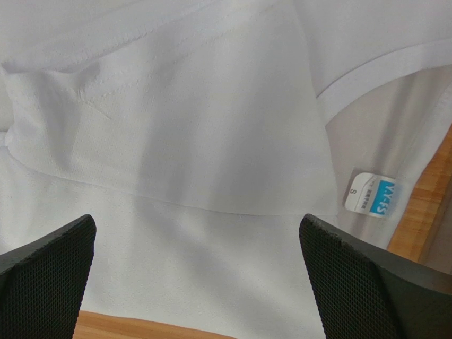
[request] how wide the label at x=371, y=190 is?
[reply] About 3 centimeters across.
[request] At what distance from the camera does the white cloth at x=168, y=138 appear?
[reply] The depth is 20 centimeters.
